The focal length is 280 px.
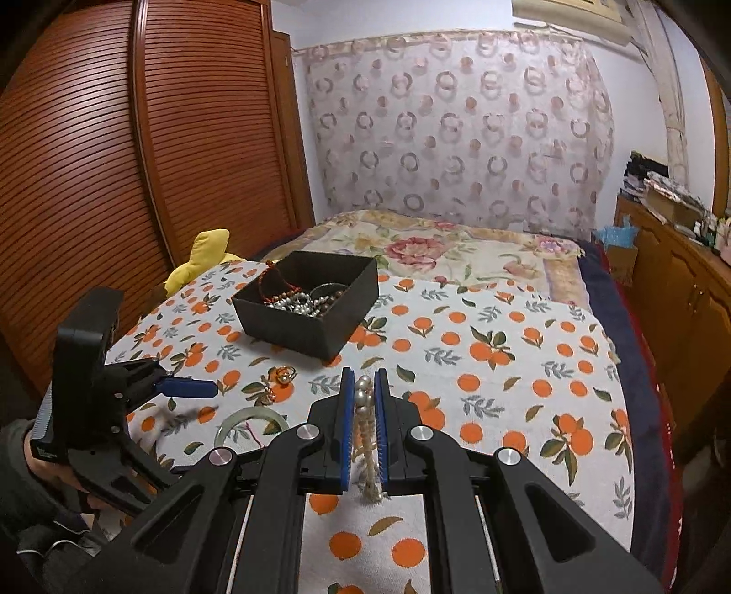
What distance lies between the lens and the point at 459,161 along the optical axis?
172.6 centimetres

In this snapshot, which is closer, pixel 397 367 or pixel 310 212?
pixel 397 367

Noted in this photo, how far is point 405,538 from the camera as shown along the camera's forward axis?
13.6cm

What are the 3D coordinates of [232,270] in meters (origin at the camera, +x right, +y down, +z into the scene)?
(-0.255, -0.073, 0.503)

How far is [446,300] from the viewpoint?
347mm

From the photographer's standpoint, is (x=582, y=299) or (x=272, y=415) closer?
(x=272, y=415)

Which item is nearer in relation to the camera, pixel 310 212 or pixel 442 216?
pixel 442 216

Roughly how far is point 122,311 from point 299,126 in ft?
6.220

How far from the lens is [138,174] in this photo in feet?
2.071

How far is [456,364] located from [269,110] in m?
1.391

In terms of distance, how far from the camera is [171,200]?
0.752m

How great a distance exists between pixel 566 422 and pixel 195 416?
0.346m

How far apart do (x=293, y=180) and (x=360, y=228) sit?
44.6 centimetres

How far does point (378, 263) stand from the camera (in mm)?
1061

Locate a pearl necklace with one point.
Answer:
(362,402)

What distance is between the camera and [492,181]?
1.704 metres

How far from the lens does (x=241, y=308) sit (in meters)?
0.298

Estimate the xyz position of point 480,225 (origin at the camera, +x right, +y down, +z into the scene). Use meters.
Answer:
(0.877, -0.628, 1.930)
